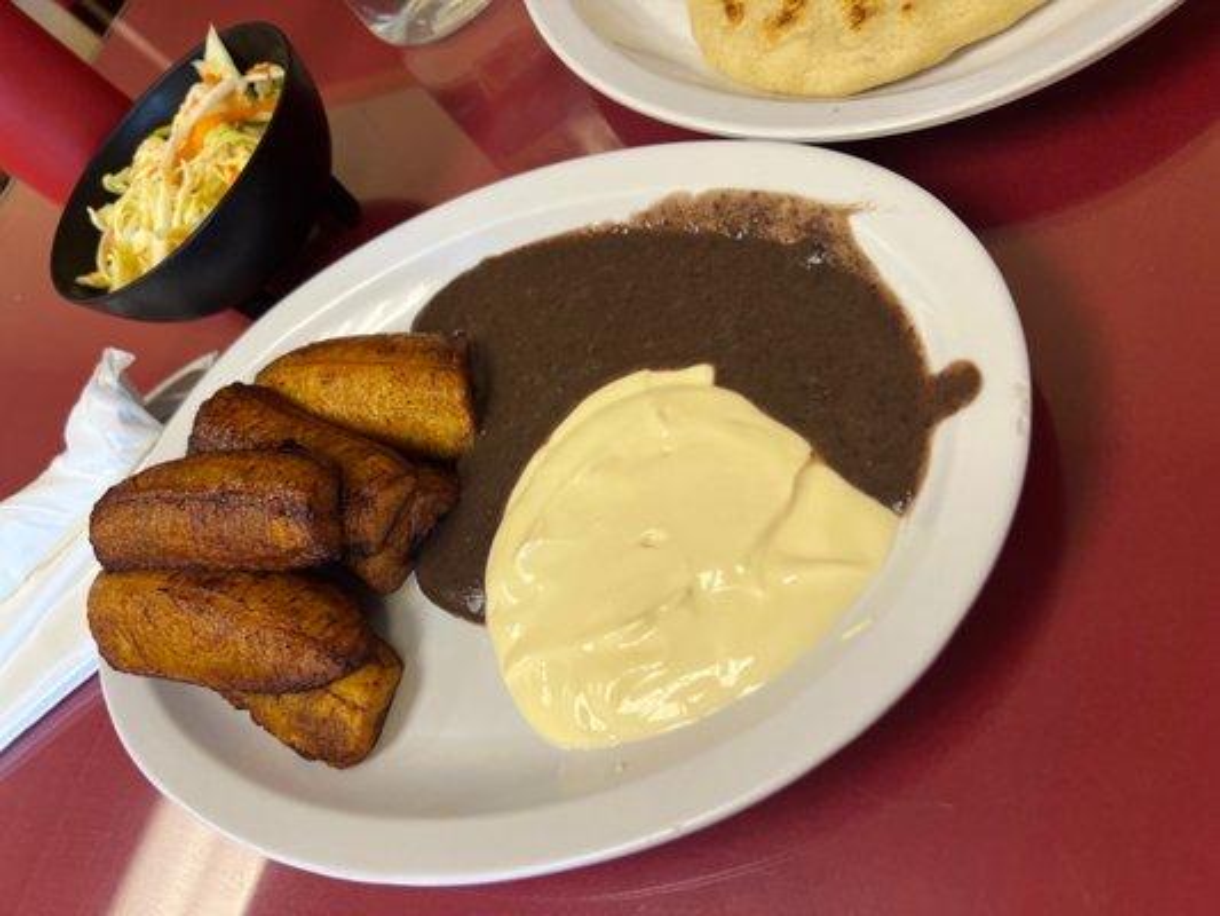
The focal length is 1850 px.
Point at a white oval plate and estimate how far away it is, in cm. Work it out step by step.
Position in the image: (452, 678)
Opposite edges: (252, 843), (987, 259)
Size in pixels = √((987 - 252)² + (843 - 259)²) = 939 px
Physical size ≈ 25.8 cm
Depth = focal length × physical size / size in pixels = 1850 × 25.8 / 939 = 50.8 cm
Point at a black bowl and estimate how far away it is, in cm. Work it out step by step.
Position in the image: (236, 216)
Opposite edges: (104, 310), (314, 88)
Size in pixels = √((314 - 104)² + (310 - 88)²) = 306 px
Physical size ≈ 10.6 cm
Depth = focal length × physical size / size in pixels = 1850 × 10.6 / 306 = 64.1 cm
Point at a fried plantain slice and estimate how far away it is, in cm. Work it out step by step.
Position in the image: (227, 628)
Opposite edges: (90, 617), (371, 640)
Size in pixels = √((371 - 90)² + (640 - 617)²) = 282 px
Physical size ≈ 8.1 cm
Depth = focal length × physical size / size in pixels = 1850 × 8.1 / 282 = 53.1 cm
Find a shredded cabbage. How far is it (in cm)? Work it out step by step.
Position in the image: (184, 168)
Opposite edges: (97, 287), (257, 65)
Size in pixels = √((257 - 97)² + (287 - 65)²) = 274 px
Physical size ≈ 9.9 cm
Depth = focal length × physical size / size in pixels = 1850 × 9.9 / 274 = 66.8 cm
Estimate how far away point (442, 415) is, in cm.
56.5
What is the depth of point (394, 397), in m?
0.567
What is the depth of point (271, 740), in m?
0.545
